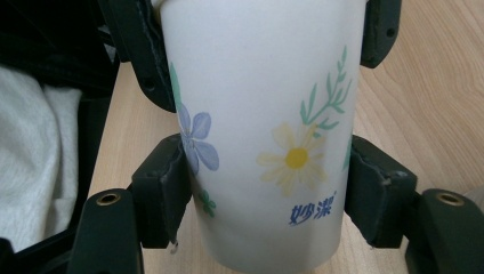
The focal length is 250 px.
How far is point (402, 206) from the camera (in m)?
0.065
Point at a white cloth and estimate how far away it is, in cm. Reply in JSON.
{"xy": [39, 106], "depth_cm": 24.5}
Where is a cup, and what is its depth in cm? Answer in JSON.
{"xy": [263, 54], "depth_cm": 5.1}
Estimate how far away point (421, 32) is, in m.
0.215
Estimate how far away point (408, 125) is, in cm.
17.6
